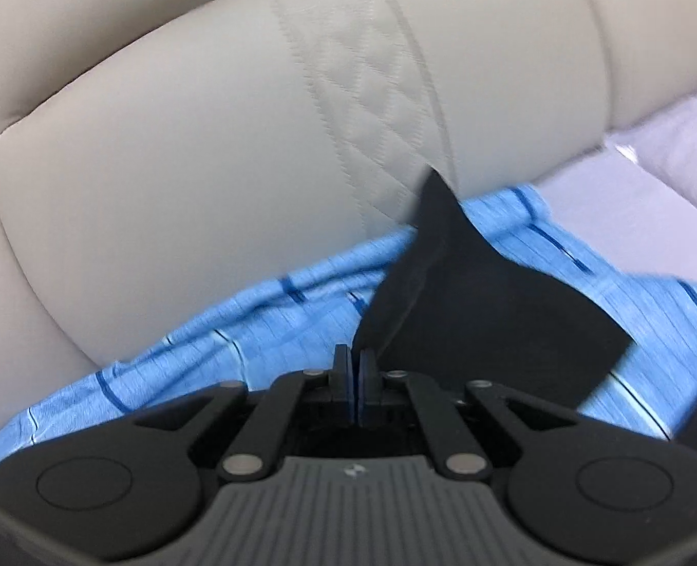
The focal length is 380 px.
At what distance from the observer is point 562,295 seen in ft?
0.745

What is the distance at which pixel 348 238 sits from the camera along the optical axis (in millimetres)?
290

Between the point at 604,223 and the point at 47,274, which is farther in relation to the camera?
the point at 604,223

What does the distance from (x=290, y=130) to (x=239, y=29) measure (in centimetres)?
8.4

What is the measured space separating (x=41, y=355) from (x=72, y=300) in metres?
0.079

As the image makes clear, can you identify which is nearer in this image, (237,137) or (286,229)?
(237,137)

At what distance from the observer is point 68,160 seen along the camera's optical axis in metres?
0.220

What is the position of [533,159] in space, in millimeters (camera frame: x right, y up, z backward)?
(177, 116, -326)

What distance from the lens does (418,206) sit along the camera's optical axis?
0.288m

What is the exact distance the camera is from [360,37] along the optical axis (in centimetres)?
23.1

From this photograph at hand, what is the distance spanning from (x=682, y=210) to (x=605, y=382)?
0.264 meters

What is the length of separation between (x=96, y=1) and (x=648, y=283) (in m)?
0.456

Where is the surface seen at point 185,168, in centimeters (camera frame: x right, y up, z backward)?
(-11.3, 7.8, -24.1)

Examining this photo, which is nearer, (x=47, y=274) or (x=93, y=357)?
(x=47, y=274)

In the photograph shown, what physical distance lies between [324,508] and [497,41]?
0.342m

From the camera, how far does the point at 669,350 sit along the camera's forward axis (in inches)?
7.25

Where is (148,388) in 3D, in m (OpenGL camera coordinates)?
(-0.159, -0.086, -0.270)

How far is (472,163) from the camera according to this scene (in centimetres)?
29.7

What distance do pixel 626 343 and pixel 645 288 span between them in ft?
0.180

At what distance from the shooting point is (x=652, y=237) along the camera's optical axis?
27.3cm

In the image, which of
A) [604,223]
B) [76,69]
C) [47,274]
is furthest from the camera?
[604,223]

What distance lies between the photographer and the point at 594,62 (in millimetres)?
313

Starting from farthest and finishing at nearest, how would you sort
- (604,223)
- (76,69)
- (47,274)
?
(604,223) > (47,274) > (76,69)
